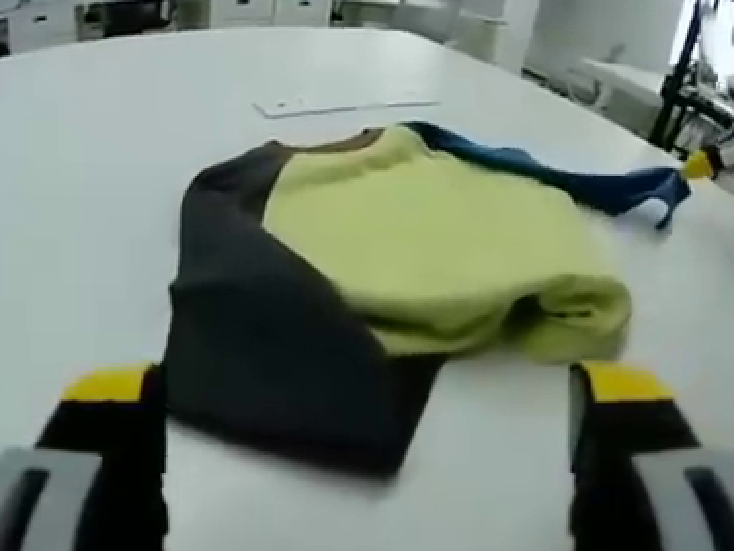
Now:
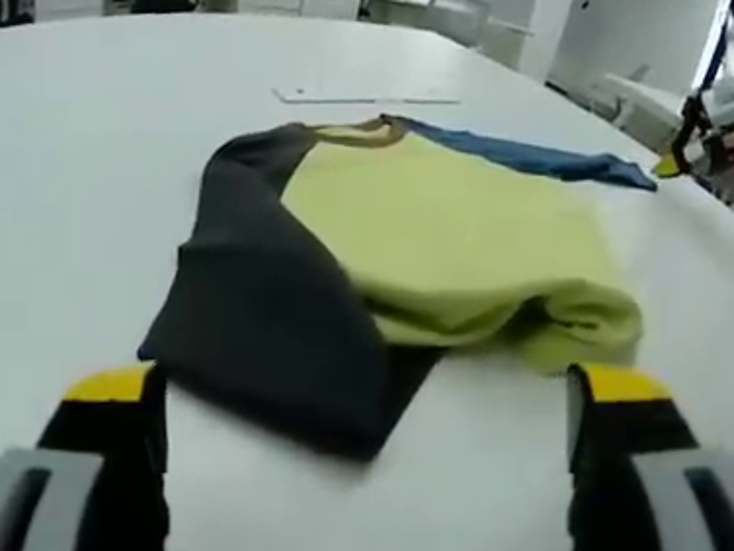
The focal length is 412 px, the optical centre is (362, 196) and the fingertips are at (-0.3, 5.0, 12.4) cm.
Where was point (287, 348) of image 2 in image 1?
[291, 373]
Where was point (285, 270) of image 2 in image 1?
[275, 295]
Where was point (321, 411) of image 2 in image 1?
[332, 431]
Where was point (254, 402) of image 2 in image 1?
[261, 434]
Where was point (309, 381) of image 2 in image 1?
[317, 403]
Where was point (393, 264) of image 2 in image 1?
[385, 277]
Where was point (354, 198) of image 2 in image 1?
[338, 214]
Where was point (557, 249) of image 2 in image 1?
[543, 244]
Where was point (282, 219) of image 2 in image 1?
[265, 244]
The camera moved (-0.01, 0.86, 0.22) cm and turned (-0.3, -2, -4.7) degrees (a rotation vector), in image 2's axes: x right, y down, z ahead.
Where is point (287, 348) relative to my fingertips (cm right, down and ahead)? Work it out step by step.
Same point in image 1: (291, 373)
Lens distortion: too large to triangulate
Depth ≈ 17.9 cm
Right of the camera ≈ -3.5 cm
Down from the camera ≈ 7.1 cm
From the fingertips = (right, down, depth) - fingertips = (-3.5, 7.1, 17.9) - (-0.3, 5.0, 12.4) = (-3.2, 2.1, 5.5) cm
Between the fingers? no
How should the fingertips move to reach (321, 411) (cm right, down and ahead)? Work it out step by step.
Same point in image 1: (332, 431)
Lens distortion: too large to triangulate
Depth ≈ 15.5 cm
Right of the camera ≈ -1.7 cm
Down from the camera ≈ 9.0 cm
From the fingertips = (right, down, depth) - fingertips = (-1.7, 9.0, 15.5) - (-0.3, 5.0, 12.4) = (-1.4, 4.0, 3.1) cm
Between the fingers? no
